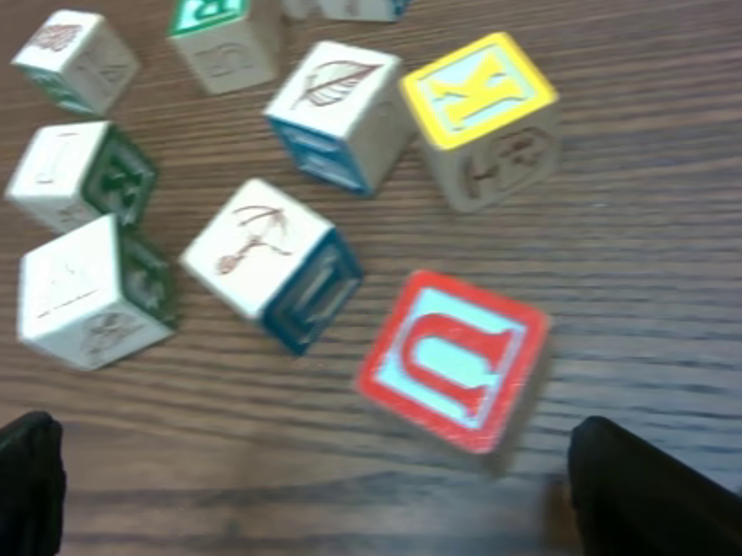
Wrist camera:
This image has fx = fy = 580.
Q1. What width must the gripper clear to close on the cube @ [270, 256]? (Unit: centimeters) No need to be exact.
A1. About 4 cm, judging by the image.

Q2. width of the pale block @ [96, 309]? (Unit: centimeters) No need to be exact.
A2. Close to 5 cm.

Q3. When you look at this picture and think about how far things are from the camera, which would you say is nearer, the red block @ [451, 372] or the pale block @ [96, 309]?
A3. It's the red block.

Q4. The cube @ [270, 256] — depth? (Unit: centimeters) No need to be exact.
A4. 14 cm, roughly.

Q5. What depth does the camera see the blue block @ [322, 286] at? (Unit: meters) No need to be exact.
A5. Looks like 0.15 m.

